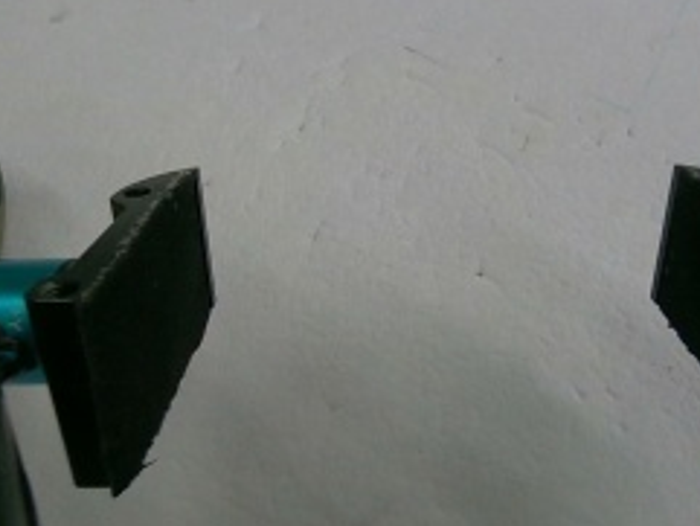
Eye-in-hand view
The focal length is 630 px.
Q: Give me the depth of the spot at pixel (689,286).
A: Close to 96 millimeters.
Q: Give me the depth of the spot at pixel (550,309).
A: Close to 133 millimeters.
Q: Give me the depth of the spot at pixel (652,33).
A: Close to 186 millimeters.
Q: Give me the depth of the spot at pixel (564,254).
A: Close to 141 millimeters.
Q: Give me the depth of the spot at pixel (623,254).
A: Close to 141 millimeters.
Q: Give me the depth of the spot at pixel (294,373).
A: Close to 124 millimeters.
